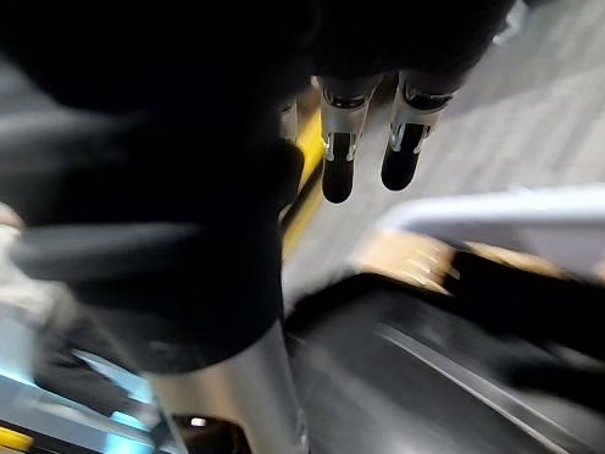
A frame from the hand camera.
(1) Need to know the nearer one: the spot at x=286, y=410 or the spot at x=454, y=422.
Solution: The spot at x=286, y=410
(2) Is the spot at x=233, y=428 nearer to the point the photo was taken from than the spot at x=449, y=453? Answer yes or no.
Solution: Yes
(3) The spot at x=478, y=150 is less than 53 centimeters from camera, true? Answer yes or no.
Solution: No
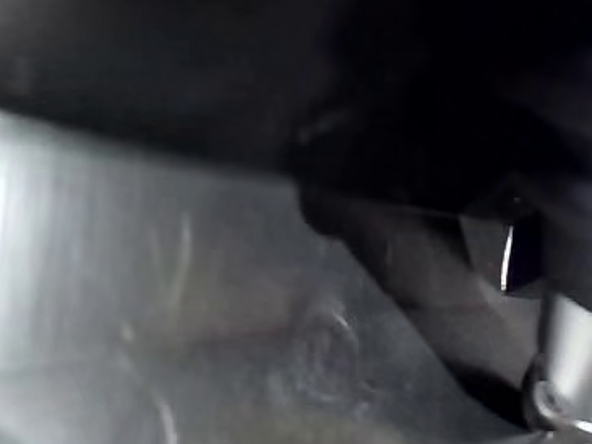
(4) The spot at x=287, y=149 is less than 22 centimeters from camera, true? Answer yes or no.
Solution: Yes
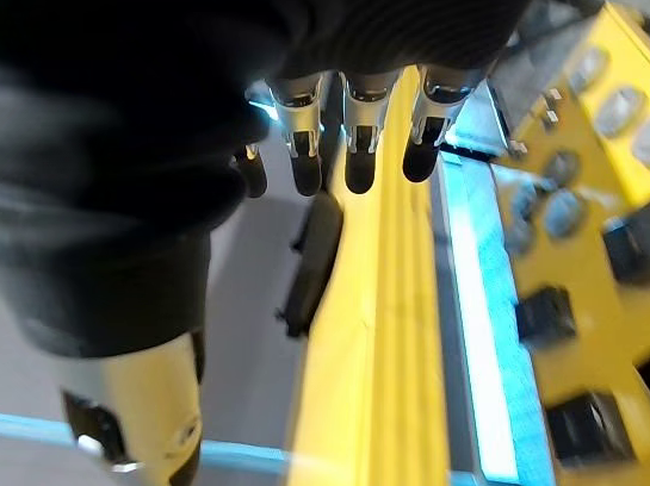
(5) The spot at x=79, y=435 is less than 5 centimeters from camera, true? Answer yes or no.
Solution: No
